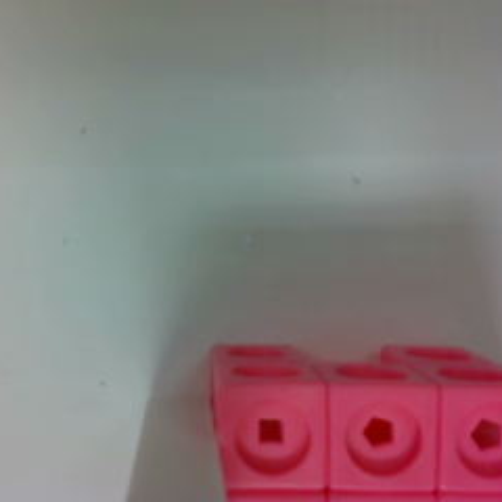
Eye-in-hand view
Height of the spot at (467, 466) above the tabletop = 3.8 cm.
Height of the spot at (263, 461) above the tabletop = 3.9 cm.
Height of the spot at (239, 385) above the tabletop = 3.8 cm.
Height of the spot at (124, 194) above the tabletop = 0.0 cm.
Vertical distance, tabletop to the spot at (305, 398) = 3.8 cm.
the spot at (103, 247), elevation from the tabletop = 0.0 cm.
